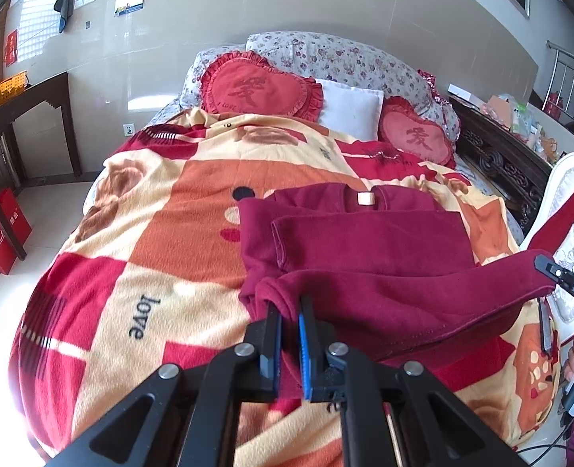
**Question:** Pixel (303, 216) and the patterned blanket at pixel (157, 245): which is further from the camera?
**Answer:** pixel (303, 216)

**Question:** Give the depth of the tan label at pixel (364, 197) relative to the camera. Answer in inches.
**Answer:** 14.8 in

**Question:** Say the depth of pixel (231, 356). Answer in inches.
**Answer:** 2.9 in

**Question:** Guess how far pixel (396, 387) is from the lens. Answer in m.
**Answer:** 0.063 m

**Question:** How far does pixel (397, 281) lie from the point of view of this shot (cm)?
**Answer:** 17.0 cm

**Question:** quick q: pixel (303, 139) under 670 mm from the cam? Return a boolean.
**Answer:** true

